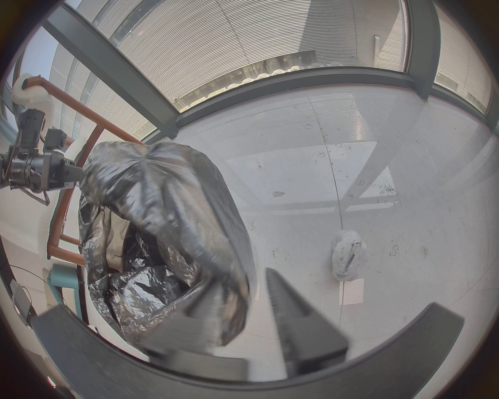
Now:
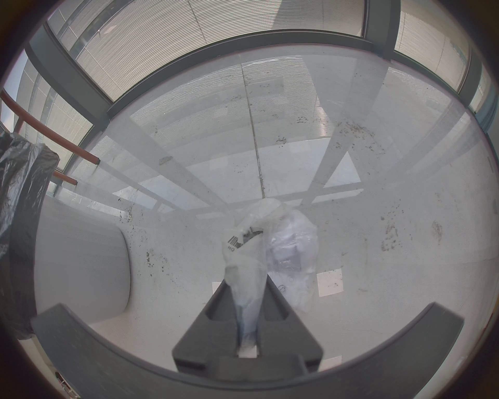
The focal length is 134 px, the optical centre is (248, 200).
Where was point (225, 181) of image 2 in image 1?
[321, 208]
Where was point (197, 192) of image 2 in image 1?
[305, 212]
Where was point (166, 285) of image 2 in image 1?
[284, 263]
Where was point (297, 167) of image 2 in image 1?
[355, 205]
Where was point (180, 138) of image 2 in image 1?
[283, 173]
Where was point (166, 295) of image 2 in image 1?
[283, 268]
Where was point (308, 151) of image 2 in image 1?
[361, 196]
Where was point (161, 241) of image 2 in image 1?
[280, 238]
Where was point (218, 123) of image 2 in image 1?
[310, 168]
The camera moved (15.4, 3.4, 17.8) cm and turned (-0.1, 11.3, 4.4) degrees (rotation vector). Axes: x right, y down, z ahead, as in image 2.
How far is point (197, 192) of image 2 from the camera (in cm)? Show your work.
In image 1: (305, 212)
Lens distortion: small
Without the rotation = (305, 212) rotated by (0.1, -11.3, -4.4) degrees = (277, 208)
Shift in x = 277 - 197 = 80 px
Pixels from centre = 277 - 248 = 29 px
Depth = (focal length * move right - pixels from centre * move ahead) / shift = (134 * 15.4 - 29 * 17.8) / 80 = (2063.6 - 516.2) / 80 = 1547.4 / 80 = 19.3 cm
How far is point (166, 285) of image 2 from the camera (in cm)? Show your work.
In image 1: (284, 263)
Lens distortion: too large to triangulate
Depth by eye ~ 15.1 cm
